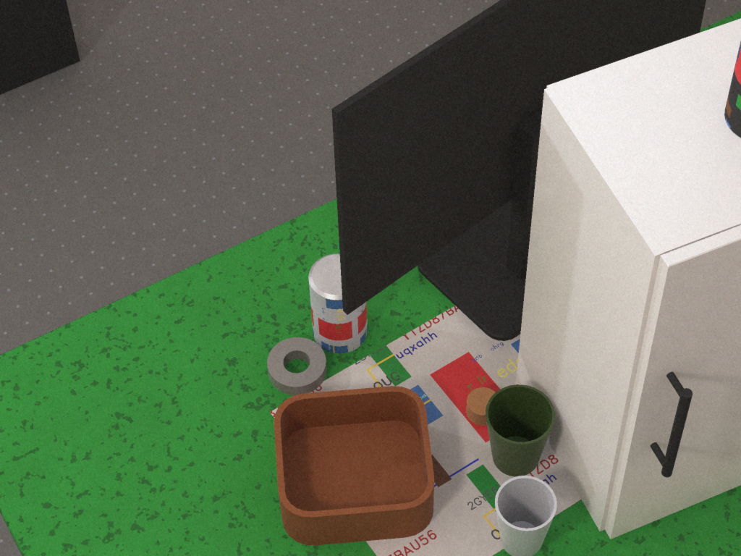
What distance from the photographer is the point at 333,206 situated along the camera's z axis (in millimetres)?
2177

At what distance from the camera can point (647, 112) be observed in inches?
61.94

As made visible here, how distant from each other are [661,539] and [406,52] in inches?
58.03

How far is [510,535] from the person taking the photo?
1.835 metres

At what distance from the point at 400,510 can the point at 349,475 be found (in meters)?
0.115

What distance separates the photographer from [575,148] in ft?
5.144

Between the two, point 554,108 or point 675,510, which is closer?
point 554,108

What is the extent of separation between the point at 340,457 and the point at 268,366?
0.145m

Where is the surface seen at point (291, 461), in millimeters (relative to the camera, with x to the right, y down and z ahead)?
(-91, 212, 1958)

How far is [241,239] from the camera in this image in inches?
114.76

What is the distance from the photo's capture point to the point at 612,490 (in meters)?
1.827

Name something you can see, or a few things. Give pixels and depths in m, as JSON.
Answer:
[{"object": "cylinder", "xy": [478, 405], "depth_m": 1.973}, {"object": "can", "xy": [330, 311], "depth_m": 1.971}]

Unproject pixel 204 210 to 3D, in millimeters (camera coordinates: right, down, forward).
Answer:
(-289, -118, 2953)

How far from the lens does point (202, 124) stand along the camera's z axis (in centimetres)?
306.7

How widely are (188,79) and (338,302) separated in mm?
1277

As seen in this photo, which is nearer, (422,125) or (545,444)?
(422,125)

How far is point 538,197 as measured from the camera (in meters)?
1.712

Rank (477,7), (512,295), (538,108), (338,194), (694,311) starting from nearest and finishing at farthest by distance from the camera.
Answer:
1. (694,311)
2. (338,194)
3. (538,108)
4. (512,295)
5. (477,7)
